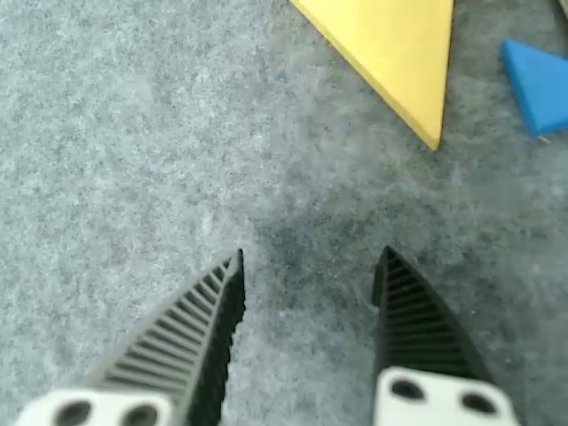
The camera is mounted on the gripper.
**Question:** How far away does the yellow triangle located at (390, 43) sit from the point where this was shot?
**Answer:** around 5.2in

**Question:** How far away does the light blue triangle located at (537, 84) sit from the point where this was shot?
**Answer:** around 4.6in

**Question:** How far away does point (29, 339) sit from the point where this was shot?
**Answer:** around 6.3in

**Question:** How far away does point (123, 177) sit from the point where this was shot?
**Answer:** around 6.2in

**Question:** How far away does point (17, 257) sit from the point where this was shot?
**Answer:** around 6.6in

